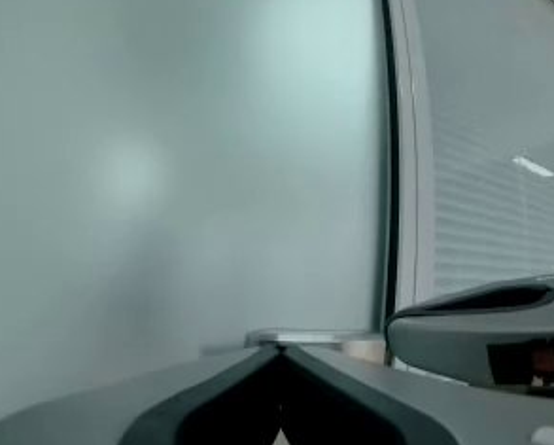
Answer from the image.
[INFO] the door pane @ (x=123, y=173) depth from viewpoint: 29 centimeters.
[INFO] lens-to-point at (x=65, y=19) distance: 28 centimeters.
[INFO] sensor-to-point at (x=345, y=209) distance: 35 centimeters.
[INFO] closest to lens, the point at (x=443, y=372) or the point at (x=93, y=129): The point at (x=443, y=372).
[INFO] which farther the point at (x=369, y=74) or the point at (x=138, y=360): The point at (x=369, y=74).
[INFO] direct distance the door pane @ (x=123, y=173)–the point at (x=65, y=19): 25 centimeters.
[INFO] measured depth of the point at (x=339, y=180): 35 centimeters.
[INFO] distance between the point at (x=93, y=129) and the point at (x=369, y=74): 38 centimeters.
